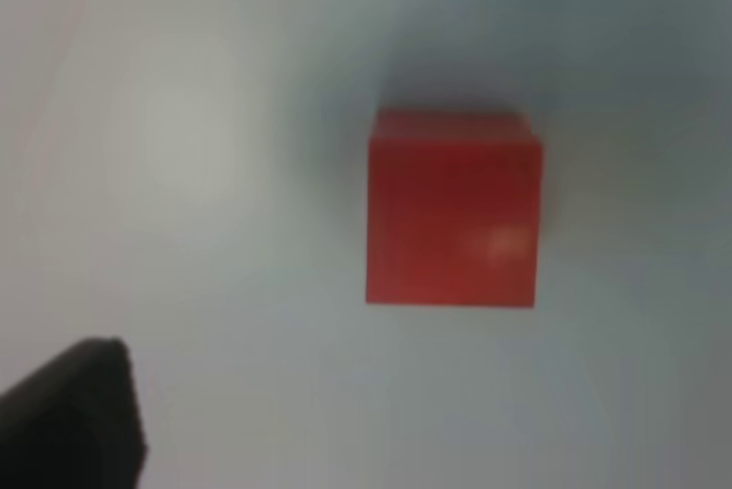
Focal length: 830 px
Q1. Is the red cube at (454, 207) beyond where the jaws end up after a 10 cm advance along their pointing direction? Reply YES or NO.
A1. NO

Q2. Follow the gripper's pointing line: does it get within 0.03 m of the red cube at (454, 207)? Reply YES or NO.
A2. YES

